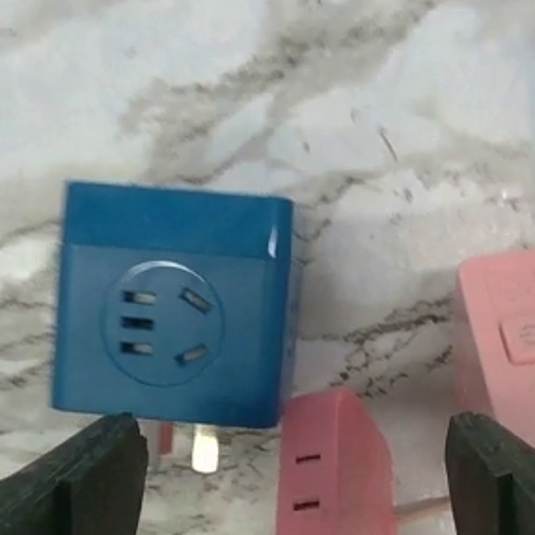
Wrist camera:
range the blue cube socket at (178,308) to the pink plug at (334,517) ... 2.5 in
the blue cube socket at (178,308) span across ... 2.3 in
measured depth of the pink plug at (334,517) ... 6.4 in
